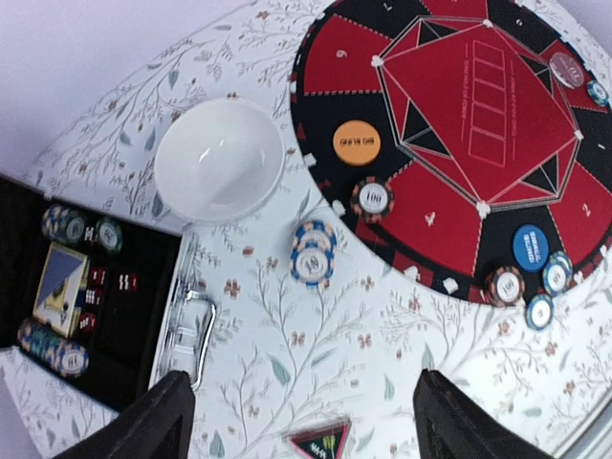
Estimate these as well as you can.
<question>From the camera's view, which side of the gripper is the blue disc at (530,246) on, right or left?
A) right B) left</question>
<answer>A</answer>
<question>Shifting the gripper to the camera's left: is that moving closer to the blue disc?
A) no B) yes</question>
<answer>A</answer>
